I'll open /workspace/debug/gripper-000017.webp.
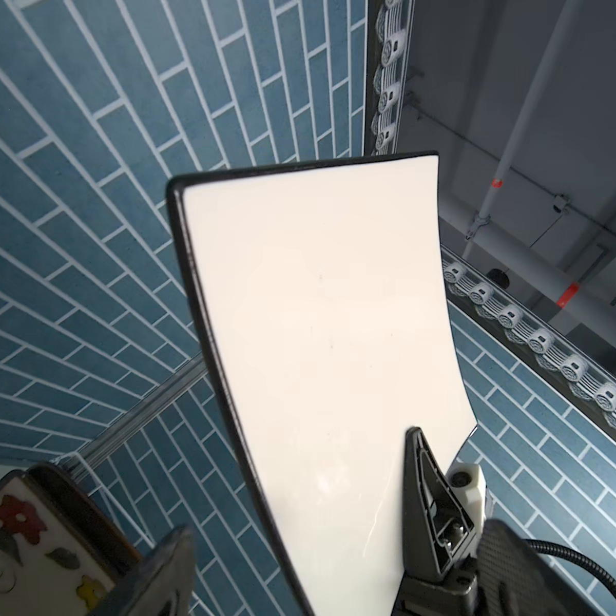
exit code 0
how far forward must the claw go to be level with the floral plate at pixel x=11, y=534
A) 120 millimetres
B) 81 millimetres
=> A) 120 millimetres
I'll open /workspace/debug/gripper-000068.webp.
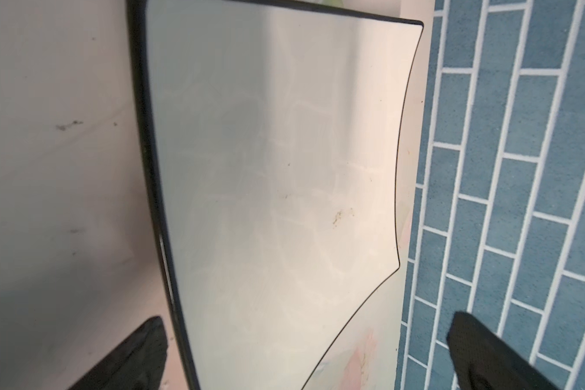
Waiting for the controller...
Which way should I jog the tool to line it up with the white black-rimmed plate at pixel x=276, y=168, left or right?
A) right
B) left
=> B) left
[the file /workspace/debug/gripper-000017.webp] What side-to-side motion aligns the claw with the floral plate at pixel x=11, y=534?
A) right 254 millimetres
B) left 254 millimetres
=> B) left 254 millimetres
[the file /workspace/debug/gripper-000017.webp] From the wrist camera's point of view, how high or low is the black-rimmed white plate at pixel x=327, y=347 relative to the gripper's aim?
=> up 18 millimetres
